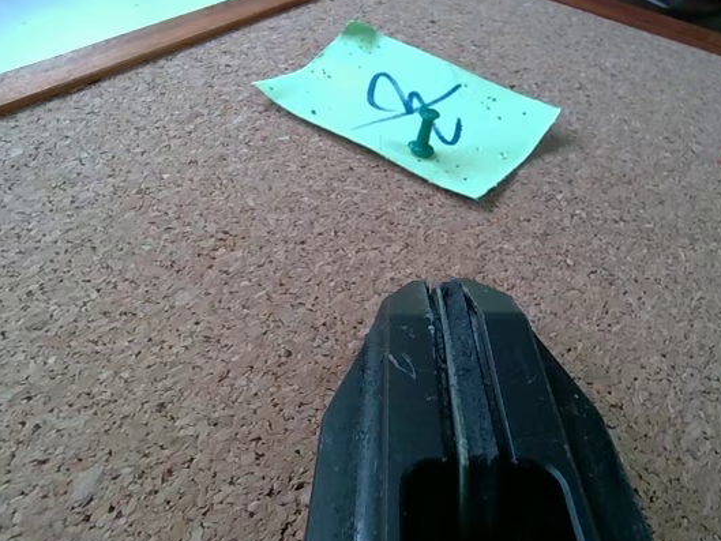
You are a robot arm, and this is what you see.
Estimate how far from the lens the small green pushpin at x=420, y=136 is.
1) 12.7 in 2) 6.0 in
2
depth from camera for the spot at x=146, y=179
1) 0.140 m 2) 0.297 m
1
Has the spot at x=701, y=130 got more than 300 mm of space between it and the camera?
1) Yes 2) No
2
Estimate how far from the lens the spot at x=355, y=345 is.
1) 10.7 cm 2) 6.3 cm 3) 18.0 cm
1
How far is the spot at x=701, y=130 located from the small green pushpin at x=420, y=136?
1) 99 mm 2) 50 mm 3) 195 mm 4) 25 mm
1
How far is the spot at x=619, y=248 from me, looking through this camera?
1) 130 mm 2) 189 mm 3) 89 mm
1
